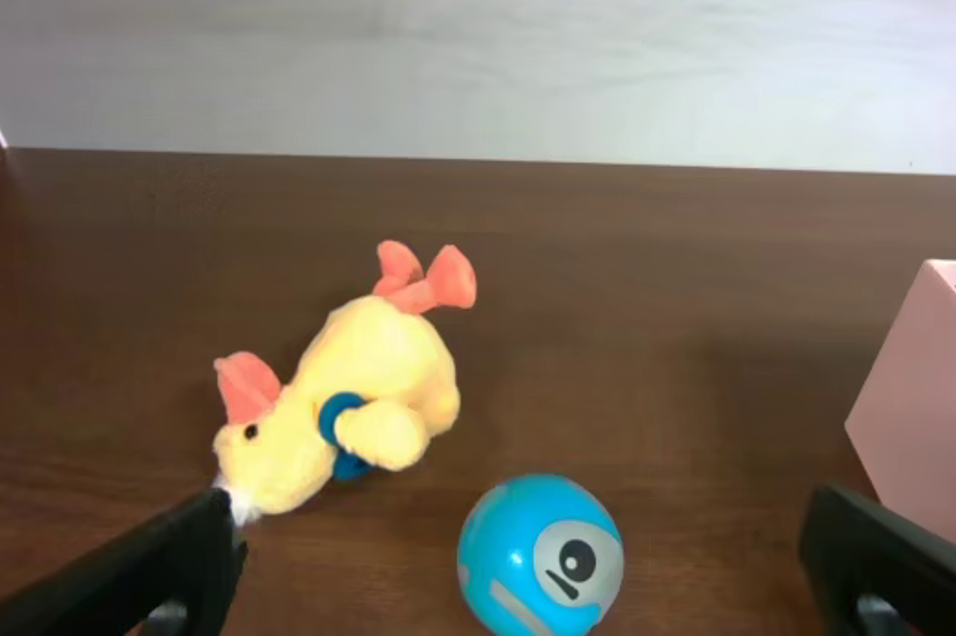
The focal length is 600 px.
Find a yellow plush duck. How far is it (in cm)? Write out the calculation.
Pixel: (368, 401)
Endpoints: (219, 479), (475, 299)
Size in pixels = sqrt((475 - 219)^2 + (479 - 299)^2) = 313 px
Real size: about 13.2 cm
Depth = focal length * real size / size in pixels = 600 * 13.2 / 313 = 25.3 cm
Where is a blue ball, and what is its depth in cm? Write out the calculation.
Pixel: (538, 561)
Endpoints: (459, 555), (622, 555)
Size in pixels = 622 - 459 = 163 px
Real size: about 5.4 cm
Depth = focal length * real size / size in pixels = 600 * 5.4 / 163 = 19.9 cm
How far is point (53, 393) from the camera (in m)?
0.320
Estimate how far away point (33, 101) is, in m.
0.590
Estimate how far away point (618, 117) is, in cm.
57.3
